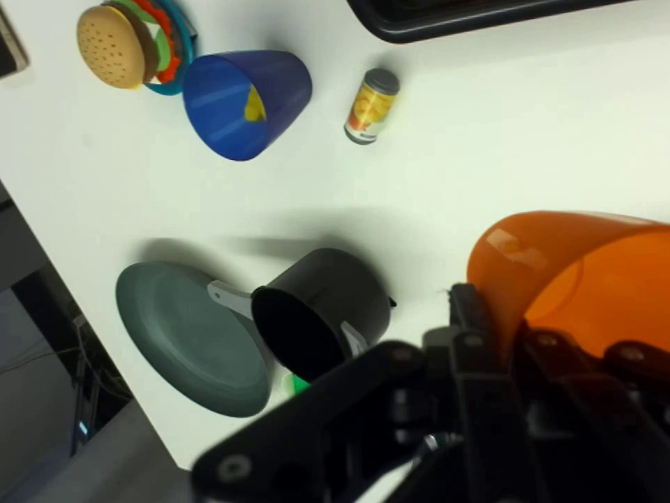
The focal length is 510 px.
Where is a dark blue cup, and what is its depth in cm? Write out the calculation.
Position in the image: (206, 91)
Endpoints: (185, 108), (307, 103)
Size in the image = √((307 - 185)² + (108 - 103)²) = 122 px
True size ≈ 9.2 cm
Depth = focal length · true size / size in the image = 510 · 9.2 / 122 = 38.5 cm
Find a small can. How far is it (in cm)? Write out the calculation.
Position in the image: (380, 86)
Endpoints: (355, 142), (387, 71)
Size in the image = √((387 - 355)² + (142 - 71)²) = 78 px
True size ≈ 5.7 cm
Depth = focal length · true size / size in the image = 510 · 5.7 / 78 = 37.3 cm
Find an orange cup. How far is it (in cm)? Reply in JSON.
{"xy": [610, 278], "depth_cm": 19.3}
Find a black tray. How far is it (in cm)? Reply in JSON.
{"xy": [402, 22], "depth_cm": 32.8}
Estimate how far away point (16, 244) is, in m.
2.288
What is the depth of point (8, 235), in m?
2.254
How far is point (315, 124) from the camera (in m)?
0.434
